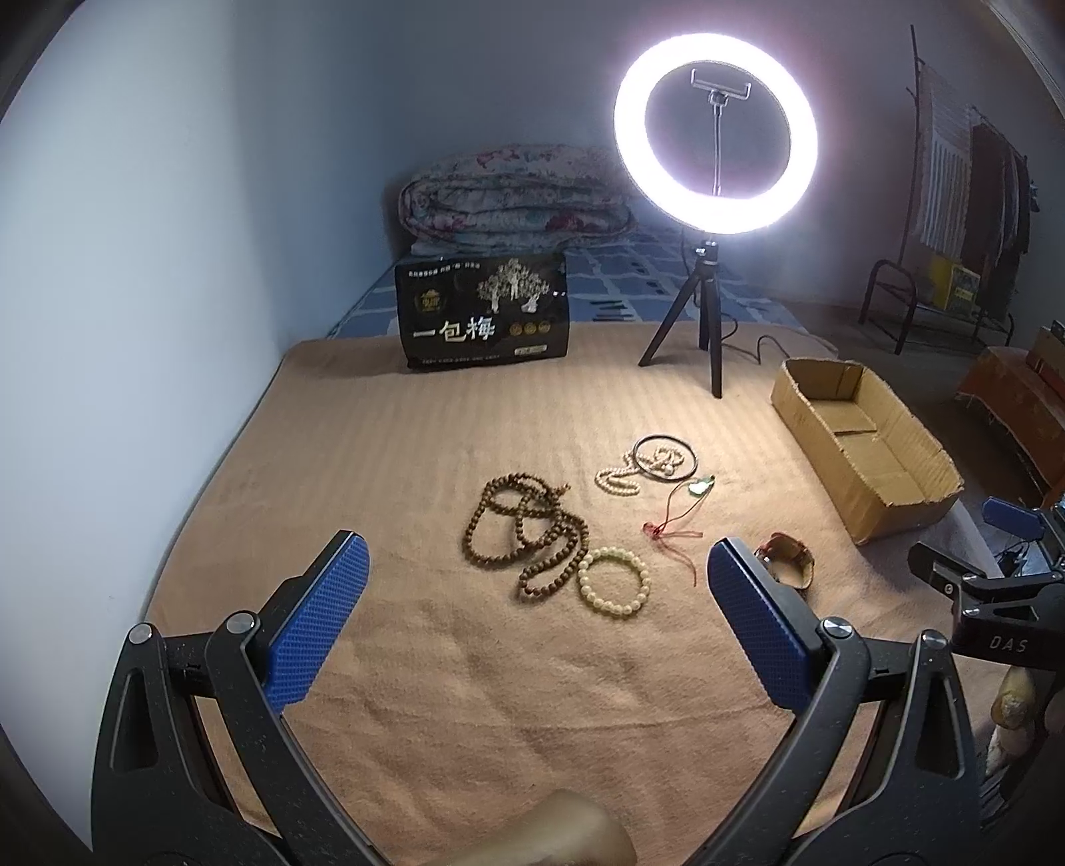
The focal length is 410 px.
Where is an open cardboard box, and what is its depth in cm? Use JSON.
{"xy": [866, 453], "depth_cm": 39.0}
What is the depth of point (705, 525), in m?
0.341
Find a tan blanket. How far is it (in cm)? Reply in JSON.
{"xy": [413, 453], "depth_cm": 43.1}
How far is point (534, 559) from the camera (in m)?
0.325
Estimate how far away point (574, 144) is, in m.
1.181
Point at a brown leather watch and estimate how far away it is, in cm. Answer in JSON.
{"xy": [789, 562], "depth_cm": 29.8}
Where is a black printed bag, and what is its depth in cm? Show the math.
Pixel: (482, 310)
Endpoints: (398, 316), (567, 301)
Size in pixels = sqrt((567 - 398)^2 + (316 - 301)^2) = 170 px
Real size ≈ 23.4 cm
Depth = focal length * real size / size in pixels = 410 * 23.4 / 170 = 56.4 cm
